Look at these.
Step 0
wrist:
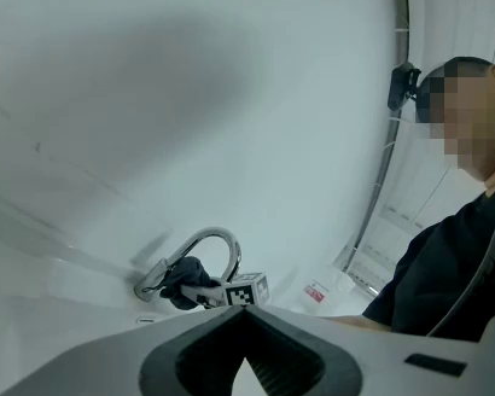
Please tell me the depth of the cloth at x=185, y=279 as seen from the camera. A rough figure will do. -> 374 millimetres
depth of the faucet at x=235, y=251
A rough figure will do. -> 351 millimetres
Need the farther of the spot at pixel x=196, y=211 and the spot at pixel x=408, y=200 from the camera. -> the spot at pixel x=408, y=200
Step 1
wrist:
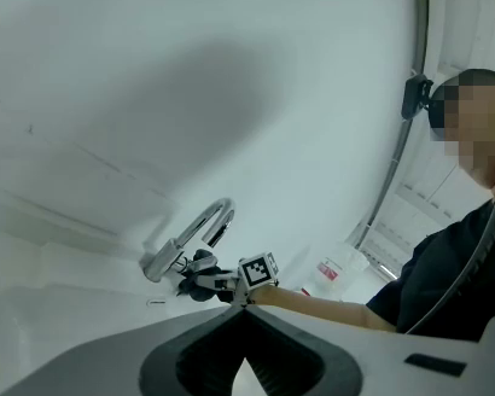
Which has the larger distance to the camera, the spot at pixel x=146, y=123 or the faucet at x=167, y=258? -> the faucet at x=167, y=258
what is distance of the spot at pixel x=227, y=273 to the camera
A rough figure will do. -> 425 millimetres
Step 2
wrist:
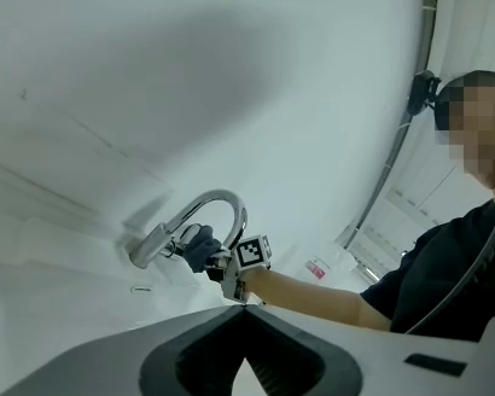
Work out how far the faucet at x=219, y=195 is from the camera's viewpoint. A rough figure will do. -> 359 millimetres
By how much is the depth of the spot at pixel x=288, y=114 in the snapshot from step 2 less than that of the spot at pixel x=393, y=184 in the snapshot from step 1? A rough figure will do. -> 1780 millimetres
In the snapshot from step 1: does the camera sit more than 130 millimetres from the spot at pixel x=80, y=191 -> yes
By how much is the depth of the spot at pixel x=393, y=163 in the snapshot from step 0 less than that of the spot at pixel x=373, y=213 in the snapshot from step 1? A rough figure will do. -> 1716 millimetres
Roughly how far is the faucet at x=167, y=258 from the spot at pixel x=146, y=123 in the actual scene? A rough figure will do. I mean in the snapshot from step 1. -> 283 millimetres
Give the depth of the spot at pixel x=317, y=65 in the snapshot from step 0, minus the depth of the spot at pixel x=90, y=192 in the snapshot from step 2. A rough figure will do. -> 244 millimetres
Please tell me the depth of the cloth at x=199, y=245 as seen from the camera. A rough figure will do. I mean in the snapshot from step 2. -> 422 millimetres
